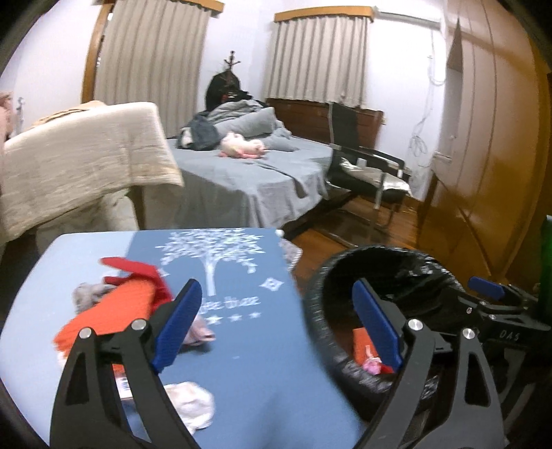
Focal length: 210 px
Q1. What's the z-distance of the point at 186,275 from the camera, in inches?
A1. 12.6 inches

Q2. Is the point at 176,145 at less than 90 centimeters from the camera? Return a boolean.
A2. false

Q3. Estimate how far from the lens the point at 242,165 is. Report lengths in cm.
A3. 106.6 centimeters

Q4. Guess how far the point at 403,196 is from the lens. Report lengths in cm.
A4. 119.6 centimeters

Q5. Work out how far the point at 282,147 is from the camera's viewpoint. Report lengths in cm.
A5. 165.5 centimeters

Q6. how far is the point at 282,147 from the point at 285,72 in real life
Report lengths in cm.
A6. 184.3 centimeters

